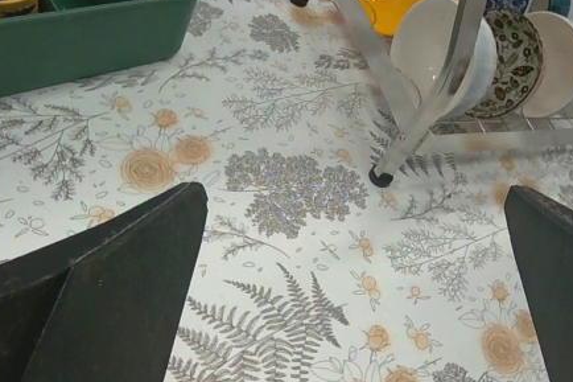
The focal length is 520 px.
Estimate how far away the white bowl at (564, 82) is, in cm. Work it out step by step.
Real span ≈ 10.2 cm
Edge pixels: (558, 112), (562, 16)
Apparent span = √((562 - 558)² + (112 - 16)²) = 96 px
Distance = focal length · real span / apparent span = 520 · 10.2 / 96 = 55.2 cm
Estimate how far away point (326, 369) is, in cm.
36.4
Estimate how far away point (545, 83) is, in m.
0.563
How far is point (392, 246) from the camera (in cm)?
45.6
